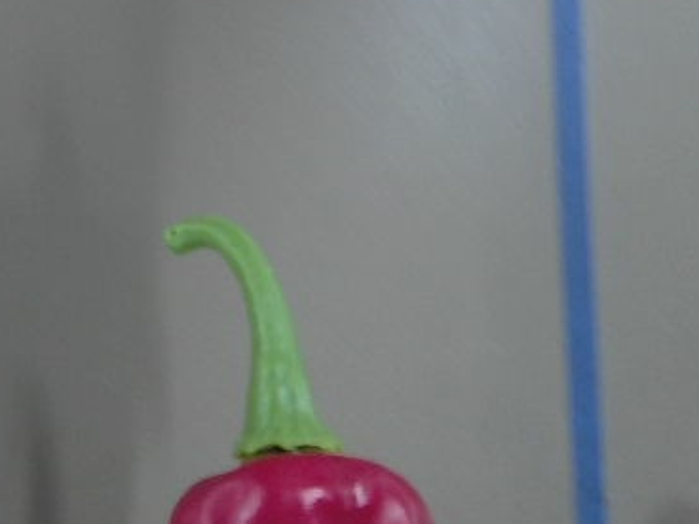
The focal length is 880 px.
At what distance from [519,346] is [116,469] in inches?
4.71

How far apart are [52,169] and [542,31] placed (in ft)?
0.50

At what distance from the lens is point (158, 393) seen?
0.773 feet

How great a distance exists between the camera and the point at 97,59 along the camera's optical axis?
24.1cm

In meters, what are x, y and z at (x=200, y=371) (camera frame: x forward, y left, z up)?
(0.239, 0.041, -0.030)

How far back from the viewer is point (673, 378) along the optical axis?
0.27 m

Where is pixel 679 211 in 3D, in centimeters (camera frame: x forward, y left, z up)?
(28.0, -9.9, 1.5)

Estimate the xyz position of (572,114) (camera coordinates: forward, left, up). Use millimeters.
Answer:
(274, -66, 44)

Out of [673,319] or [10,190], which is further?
[673,319]

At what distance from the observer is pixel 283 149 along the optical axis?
0.25 meters

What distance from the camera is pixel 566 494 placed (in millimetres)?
261

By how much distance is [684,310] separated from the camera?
0.908 feet

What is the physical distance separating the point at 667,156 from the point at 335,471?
0.19 meters

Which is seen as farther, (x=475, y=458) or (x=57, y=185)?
(x=475, y=458)

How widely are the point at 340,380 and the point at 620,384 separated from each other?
8.4 centimetres

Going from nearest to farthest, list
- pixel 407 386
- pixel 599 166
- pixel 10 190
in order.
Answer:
pixel 10 190
pixel 407 386
pixel 599 166

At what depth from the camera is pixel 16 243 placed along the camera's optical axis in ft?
0.76

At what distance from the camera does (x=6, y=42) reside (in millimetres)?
235

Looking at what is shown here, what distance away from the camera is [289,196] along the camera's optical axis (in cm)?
25.0

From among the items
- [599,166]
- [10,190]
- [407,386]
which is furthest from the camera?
[599,166]

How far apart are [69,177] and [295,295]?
0.232ft

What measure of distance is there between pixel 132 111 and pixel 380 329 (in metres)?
0.09
